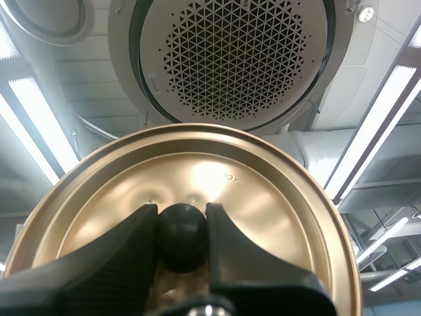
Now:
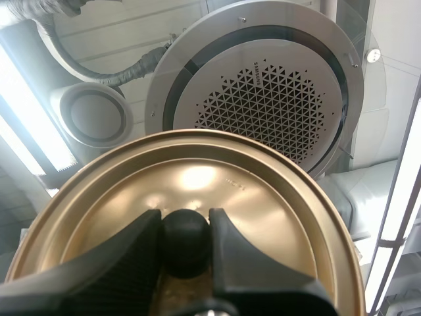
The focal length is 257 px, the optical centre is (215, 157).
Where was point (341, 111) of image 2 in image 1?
[321, 61]
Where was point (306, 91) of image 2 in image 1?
[293, 28]
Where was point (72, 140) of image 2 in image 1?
[15, 27]
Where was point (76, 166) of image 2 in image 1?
[18, 59]
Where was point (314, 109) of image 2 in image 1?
[295, 51]
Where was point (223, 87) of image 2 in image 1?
[206, 0]
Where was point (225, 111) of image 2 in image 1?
[202, 30]
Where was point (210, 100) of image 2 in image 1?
[188, 12]
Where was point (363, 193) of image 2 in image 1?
[317, 152]
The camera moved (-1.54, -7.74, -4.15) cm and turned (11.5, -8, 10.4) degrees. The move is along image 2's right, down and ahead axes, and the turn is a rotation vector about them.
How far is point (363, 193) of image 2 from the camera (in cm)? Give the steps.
In image 1: (317, 152)
Lens distortion: small
Without the rotation = (317, 152) rotated by (-11.5, 8, -10.4) degrees = (364, 182)
Parallax in y = 182 - 193 = -11 px
Pixels from centre = 182 - 157 = 25 px
Depth = (focal length · move down - pixels from centre · move ahead) / parallax = (257 · (-7.74) - 25 · (-4.15)) / (-11) = (-1989.18 - (-103.75)) / (-11) = -1885.43 / (-11) = 171.4 cm
